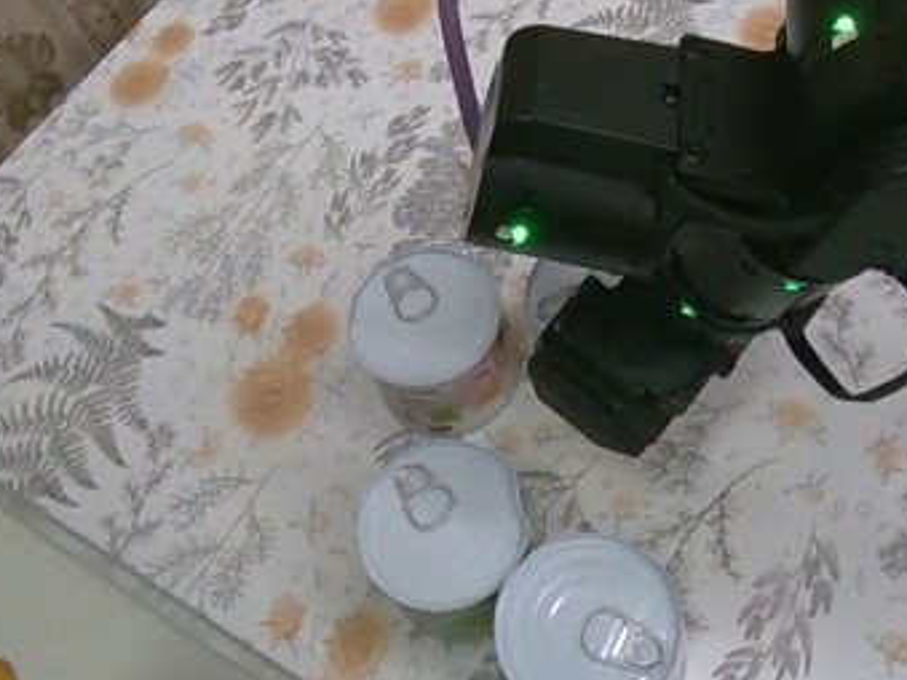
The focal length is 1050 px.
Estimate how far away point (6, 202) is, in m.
0.652
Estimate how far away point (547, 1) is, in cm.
67.2
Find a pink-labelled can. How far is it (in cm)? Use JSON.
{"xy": [429, 330], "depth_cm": 49.0}
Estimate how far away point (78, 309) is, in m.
0.601
